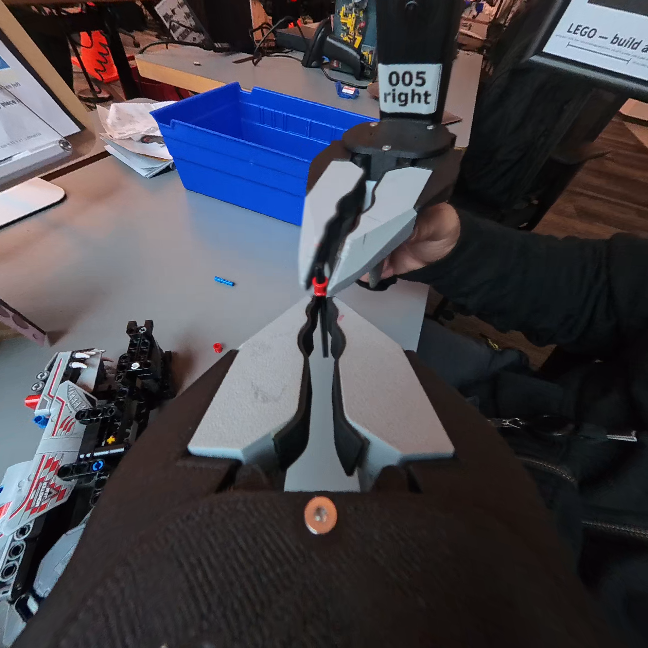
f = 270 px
From the viewpoint of this photo, the surface at [389, 345] is 10 cm away.
Of the surface at [25, 355] and the surface at [192, 424], the one nearer the lens is the surface at [192, 424].
The distance from the surface at [106, 164] to the surface at [25, 355] is 38 cm.
Depth-wise, the surface at [406, 254] exceeds the surface at [144, 463] by 18 cm.
Of the surface at [106, 164] and the surface at [604, 435], the camera is farther from the surface at [106, 164].
Measured point to point, the surface at [144, 463] and the surface at [389, 345] are 8 cm apart.
From the surface at [192, 424] to the surface at [406, 254] it is 22 cm.
